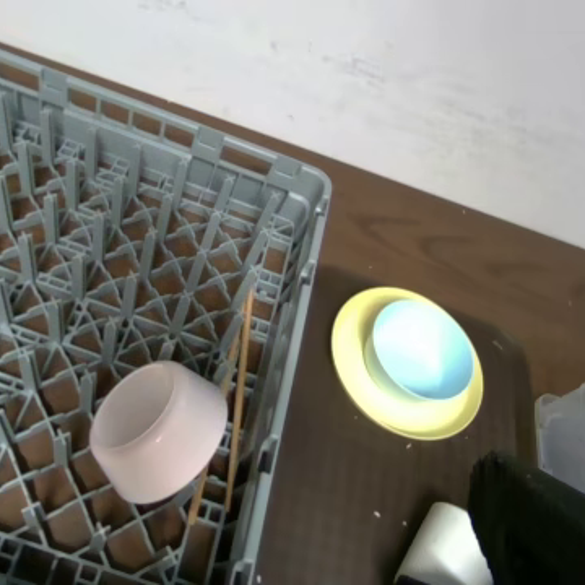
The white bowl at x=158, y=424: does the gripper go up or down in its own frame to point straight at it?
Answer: down
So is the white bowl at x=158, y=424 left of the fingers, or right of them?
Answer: left
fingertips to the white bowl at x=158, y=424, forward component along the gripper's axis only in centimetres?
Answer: 24.1
